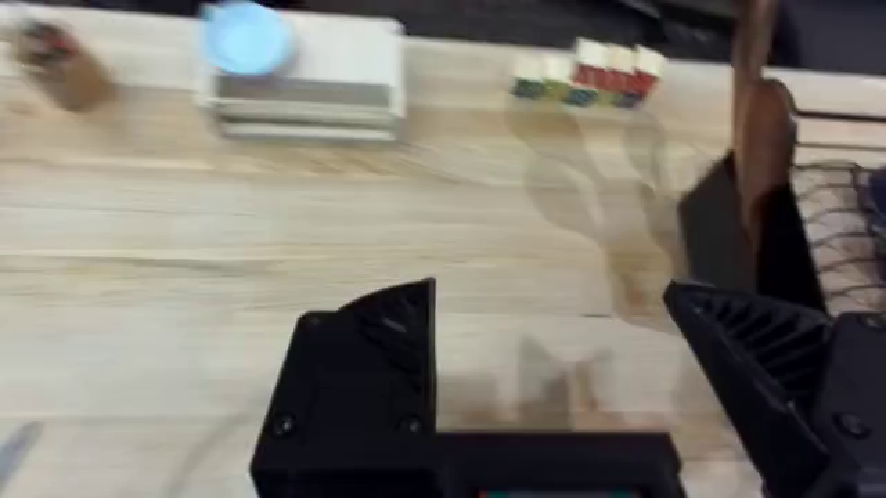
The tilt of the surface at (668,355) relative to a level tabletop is 0°.
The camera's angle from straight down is 20°.
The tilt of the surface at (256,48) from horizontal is 1°.
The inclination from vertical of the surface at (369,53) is 89°.
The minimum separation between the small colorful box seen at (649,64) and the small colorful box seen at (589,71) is 30 mm.
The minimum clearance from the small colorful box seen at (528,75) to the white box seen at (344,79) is 121 mm.
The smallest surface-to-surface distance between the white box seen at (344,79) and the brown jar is 97 mm.
